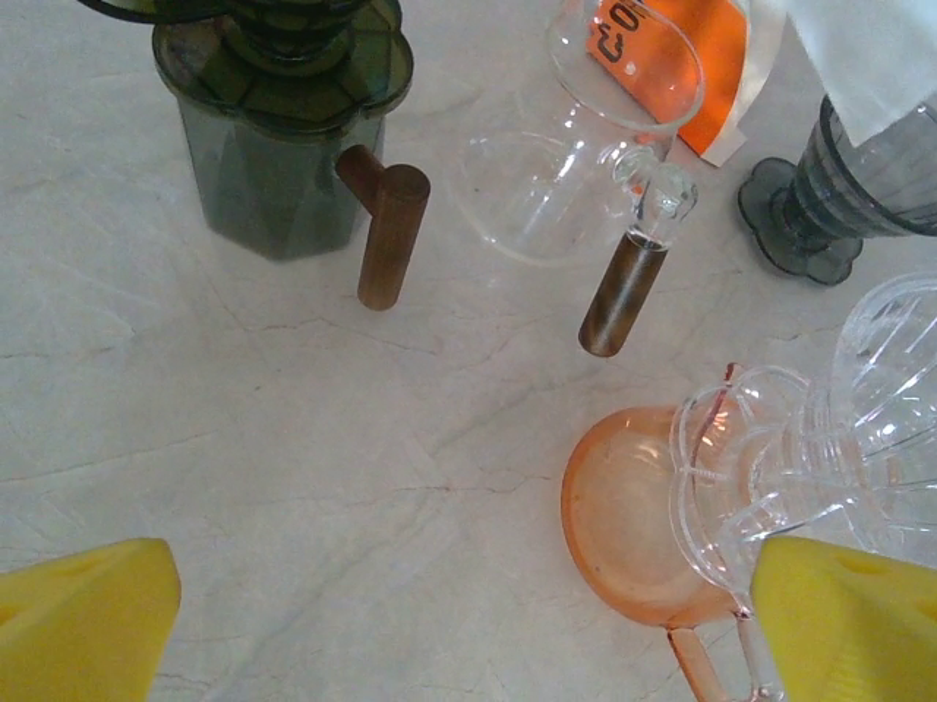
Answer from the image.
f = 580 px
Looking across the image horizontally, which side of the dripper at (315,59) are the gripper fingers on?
Right
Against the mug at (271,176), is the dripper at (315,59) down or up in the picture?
Up
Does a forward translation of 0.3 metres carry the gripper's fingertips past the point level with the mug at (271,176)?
Yes
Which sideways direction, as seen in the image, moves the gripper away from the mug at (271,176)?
Right
